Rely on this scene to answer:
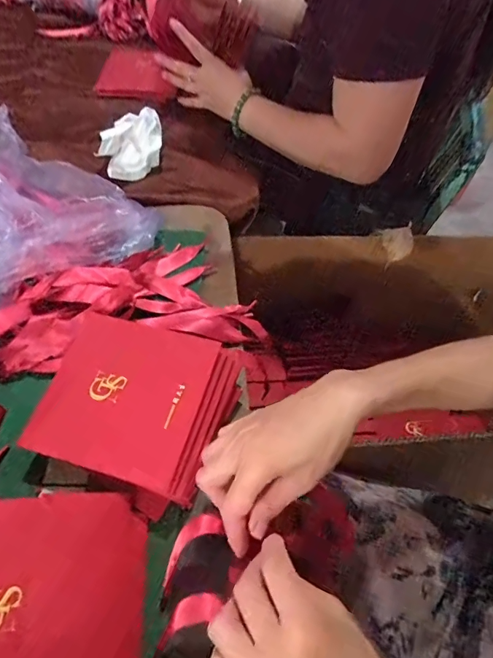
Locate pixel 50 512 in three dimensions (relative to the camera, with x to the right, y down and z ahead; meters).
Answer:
(-0.149, 0.140, 0.316)

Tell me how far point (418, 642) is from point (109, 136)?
0.73 m

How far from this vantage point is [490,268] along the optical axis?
72.0 centimetres

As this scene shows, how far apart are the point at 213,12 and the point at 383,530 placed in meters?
0.84

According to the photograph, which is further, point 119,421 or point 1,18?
point 1,18

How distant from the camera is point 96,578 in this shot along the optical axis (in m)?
0.31

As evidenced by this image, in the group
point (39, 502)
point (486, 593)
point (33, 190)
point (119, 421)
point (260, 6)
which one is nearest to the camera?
point (39, 502)

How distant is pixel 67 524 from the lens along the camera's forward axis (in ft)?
1.04

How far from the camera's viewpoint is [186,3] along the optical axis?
0.72 metres

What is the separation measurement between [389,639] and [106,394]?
0.37 meters

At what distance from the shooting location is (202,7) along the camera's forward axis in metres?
0.72

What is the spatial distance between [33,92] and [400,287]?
75.2 cm

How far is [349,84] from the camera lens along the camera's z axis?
0.54 meters

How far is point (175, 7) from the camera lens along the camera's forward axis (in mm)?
729

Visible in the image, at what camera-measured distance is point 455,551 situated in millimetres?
443

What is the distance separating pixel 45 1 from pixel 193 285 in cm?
92.1

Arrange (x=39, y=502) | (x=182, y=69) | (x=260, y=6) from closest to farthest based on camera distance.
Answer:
(x=39, y=502) → (x=182, y=69) → (x=260, y=6)

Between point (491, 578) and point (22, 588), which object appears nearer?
point (22, 588)

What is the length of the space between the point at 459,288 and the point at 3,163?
743 mm

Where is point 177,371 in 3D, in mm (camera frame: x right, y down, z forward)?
(-63, 39, 378)

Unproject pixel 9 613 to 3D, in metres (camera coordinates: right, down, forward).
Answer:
(-0.156, 0.187, 0.273)

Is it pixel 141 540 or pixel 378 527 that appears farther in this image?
pixel 378 527

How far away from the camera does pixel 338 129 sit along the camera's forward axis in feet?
1.88
